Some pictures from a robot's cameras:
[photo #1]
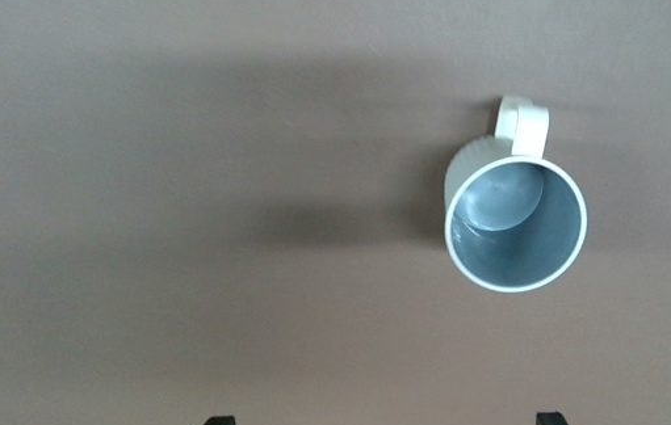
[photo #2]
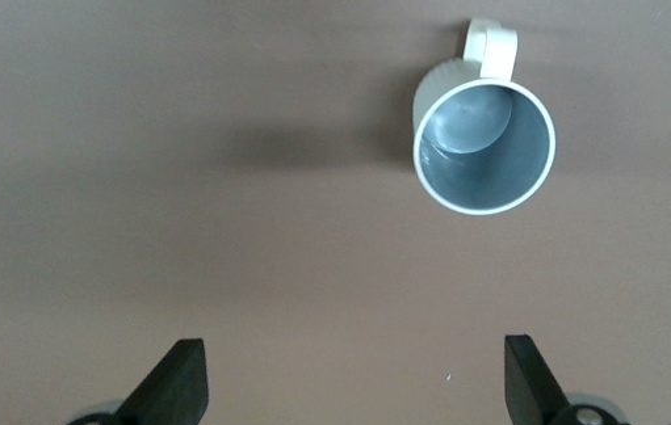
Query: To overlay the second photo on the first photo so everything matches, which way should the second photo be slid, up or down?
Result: down
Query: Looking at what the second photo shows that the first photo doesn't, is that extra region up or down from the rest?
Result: down
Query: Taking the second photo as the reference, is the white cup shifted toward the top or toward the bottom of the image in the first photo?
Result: toward the bottom
